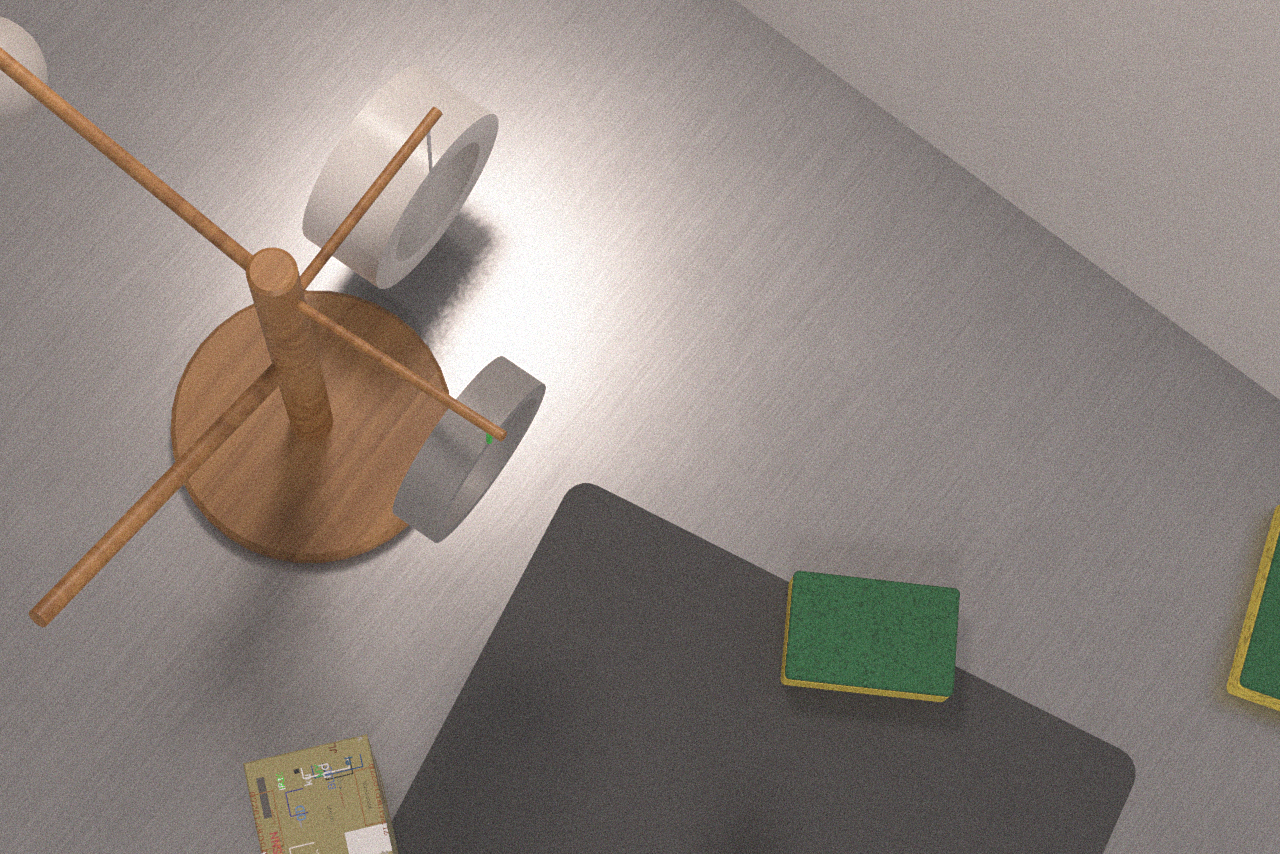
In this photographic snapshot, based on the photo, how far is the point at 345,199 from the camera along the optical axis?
3.981 ft

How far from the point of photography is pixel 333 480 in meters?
1.30

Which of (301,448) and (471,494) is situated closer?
(471,494)

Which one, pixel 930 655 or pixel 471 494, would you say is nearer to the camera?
pixel 471 494

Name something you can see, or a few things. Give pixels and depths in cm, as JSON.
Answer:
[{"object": "sponge", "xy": [870, 636], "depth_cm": 128.6}]

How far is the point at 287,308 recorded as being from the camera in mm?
1086

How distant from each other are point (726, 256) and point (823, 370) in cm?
8.7

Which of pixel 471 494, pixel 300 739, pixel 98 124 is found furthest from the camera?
pixel 98 124

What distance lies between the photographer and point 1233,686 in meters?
1.30

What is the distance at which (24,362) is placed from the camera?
132.4 cm

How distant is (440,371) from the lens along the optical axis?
1.32 m

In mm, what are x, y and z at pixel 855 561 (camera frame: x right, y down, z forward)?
(121, 75, 1323)

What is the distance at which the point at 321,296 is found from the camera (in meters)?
1.33

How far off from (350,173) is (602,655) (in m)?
0.30

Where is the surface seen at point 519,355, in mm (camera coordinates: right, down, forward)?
(-69, -41, 1343)

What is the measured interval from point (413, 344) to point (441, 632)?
163 mm

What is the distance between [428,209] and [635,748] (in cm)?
31.6

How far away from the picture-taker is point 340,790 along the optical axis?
111.1 centimetres
